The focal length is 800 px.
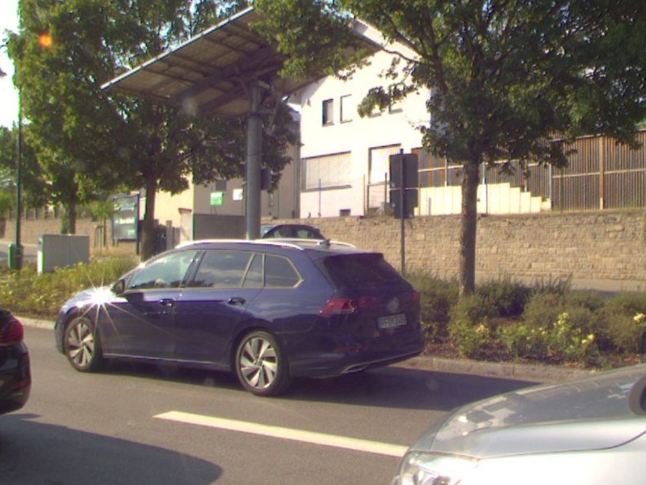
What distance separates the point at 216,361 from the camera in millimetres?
7980

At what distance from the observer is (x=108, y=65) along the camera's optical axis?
63.0 ft

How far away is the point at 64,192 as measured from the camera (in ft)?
100

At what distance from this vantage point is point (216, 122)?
18541 millimetres

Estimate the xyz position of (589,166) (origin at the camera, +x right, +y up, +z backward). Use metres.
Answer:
(9.28, 2.53, -27.10)

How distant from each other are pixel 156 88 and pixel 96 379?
7725mm

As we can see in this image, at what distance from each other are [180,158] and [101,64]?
8.41 ft

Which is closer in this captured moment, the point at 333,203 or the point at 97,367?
the point at 97,367

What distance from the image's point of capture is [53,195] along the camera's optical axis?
99.5ft

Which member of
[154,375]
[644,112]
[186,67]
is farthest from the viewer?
[186,67]

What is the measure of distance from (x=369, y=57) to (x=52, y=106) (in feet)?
30.2

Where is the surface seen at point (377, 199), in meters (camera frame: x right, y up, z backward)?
(2.74, 2.10, -39.55)

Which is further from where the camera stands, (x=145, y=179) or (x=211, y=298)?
(x=145, y=179)

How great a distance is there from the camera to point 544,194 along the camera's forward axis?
29.5 metres

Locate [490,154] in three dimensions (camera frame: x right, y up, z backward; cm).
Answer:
(275, 138, -1281)

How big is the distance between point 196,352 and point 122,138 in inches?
409

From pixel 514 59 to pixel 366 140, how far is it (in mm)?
28541

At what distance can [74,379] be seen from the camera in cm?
870

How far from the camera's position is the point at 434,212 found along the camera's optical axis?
3342 centimetres

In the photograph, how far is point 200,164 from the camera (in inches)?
724

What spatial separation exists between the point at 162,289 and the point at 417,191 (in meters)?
6.74

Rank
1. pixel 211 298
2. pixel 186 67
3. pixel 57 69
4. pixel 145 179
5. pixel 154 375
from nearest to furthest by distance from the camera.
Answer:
pixel 211 298 → pixel 154 375 → pixel 186 67 → pixel 57 69 → pixel 145 179

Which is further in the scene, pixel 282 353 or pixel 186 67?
pixel 186 67
